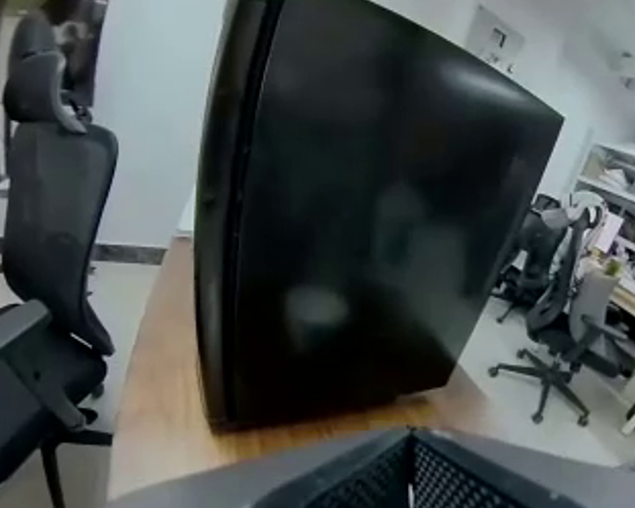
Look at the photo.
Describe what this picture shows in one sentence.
A large, glossy black boxy appliance stands on a wooden surface in an office, with black office chairs on both sides and a black mesh-textured object at the bottom edge.

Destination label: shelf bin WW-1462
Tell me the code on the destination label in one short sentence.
The destination code is WW-1462.

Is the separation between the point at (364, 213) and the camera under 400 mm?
yes

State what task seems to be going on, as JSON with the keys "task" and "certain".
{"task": "possibly approaching the glossy black appliance on the wooden surface", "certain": false}

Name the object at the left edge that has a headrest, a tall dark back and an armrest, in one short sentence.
It is a black office chair.

